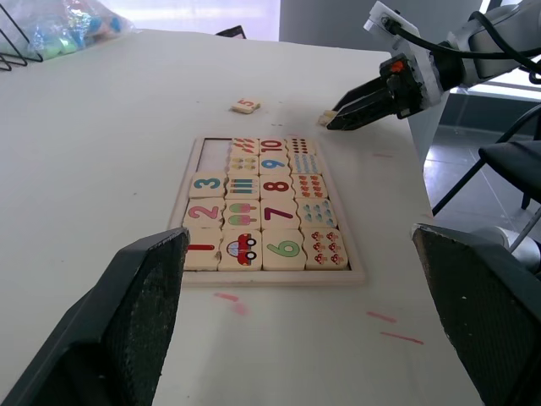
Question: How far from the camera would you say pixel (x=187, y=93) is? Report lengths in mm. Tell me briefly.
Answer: The distance from the camera to pixel (x=187, y=93) is 460 millimeters.

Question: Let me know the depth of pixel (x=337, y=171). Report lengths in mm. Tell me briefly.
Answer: The range from the camera to pixel (x=337, y=171) is 316 millimeters.

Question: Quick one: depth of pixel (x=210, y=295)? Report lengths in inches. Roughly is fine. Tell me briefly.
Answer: The range from the camera to pixel (x=210, y=295) is 8 inches.

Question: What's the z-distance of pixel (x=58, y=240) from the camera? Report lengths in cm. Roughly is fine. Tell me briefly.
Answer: The distance between the lens and pixel (x=58, y=240) is 22 centimeters.

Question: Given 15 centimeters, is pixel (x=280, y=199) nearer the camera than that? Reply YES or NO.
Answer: NO

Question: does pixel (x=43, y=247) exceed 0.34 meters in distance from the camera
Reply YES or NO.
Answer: NO

